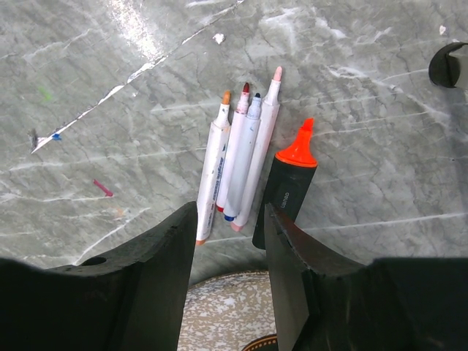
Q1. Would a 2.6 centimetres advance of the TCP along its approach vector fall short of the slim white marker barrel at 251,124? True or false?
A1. True.

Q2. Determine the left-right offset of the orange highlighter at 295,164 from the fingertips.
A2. Right: 3.9 centimetres.

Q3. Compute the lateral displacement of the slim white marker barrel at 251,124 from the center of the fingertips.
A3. Right: 1.2 centimetres.

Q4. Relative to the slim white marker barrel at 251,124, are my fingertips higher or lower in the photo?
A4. Lower.

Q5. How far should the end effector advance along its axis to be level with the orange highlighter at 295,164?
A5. Approximately 3.5 centimetres.

